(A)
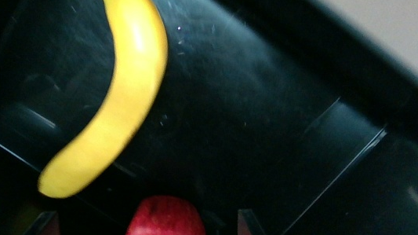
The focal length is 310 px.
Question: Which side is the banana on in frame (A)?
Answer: left

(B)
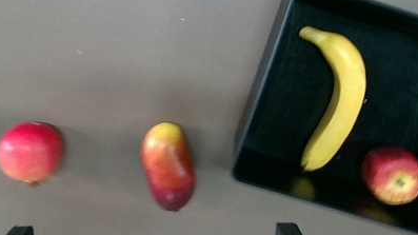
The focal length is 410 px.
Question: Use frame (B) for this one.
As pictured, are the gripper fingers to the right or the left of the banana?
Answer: left

